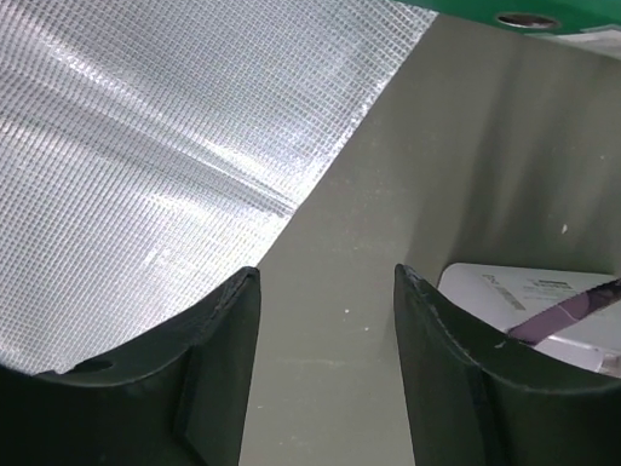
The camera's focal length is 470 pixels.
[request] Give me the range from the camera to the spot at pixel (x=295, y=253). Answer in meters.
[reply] 0.283 m
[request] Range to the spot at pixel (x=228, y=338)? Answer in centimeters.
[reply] 10.9 cm
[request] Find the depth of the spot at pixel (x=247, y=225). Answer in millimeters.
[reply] 269 mm
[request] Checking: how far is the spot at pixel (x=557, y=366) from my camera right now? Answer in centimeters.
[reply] 7.3 cm
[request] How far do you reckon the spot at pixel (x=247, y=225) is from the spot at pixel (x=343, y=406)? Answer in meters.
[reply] 0.160 m
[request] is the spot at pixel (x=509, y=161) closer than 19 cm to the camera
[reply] Nope
